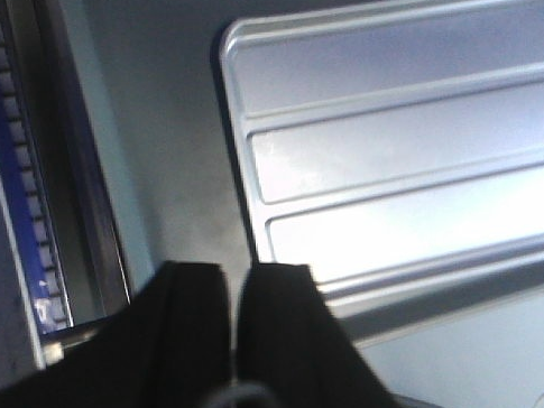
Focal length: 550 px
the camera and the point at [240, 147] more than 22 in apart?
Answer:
nope
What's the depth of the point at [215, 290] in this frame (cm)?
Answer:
roughly 9.8 cm
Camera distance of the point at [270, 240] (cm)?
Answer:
roughly 25.9 cm
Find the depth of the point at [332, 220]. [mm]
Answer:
roughly 272 mm
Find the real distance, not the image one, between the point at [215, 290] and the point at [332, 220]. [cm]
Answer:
roughly 17.9 cm
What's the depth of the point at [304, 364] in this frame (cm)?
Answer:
roughly 7.8 cm
